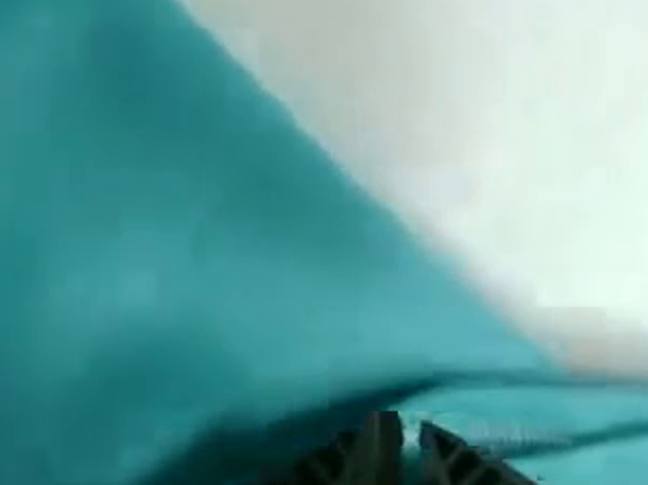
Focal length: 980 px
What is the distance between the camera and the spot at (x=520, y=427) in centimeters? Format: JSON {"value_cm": 15.9}
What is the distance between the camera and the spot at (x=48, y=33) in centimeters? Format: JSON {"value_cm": 16.1}
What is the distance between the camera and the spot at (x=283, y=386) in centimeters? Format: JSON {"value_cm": 16.2}
